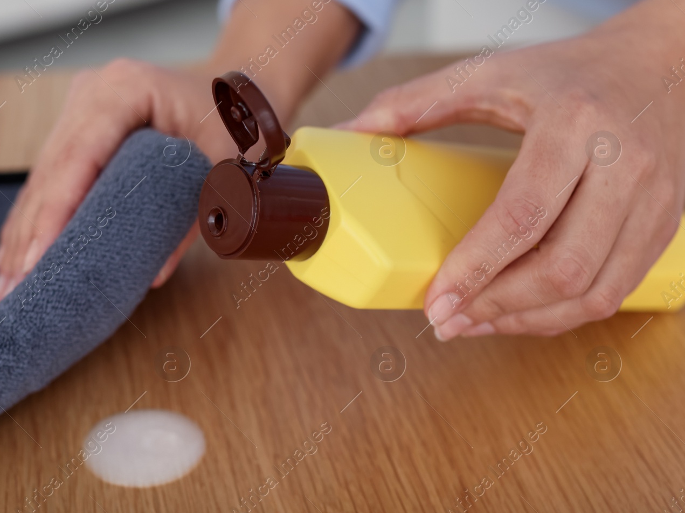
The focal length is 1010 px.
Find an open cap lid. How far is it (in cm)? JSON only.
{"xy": [249, 119], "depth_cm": 29.8}
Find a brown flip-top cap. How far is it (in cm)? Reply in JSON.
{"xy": [260, 184], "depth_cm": 30.3}
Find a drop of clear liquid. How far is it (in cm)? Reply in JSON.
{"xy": [145, 448], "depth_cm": 33.8}
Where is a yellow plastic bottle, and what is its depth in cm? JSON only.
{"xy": [375, 210], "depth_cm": 31.9}
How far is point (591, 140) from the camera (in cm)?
33.7
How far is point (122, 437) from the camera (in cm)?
34.1
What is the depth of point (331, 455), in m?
0.336
